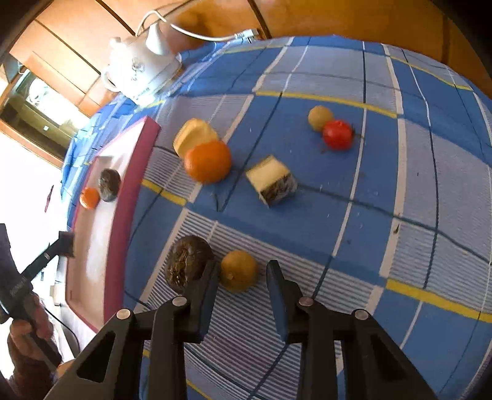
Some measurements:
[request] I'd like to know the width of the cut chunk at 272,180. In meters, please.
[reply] About 0.026m.
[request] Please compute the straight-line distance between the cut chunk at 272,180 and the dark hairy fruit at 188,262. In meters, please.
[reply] About 0.076m.
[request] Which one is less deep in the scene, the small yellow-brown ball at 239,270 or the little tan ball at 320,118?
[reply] The small yellow-brown ball.
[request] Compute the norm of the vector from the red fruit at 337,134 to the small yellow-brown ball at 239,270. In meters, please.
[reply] About 0.123m.
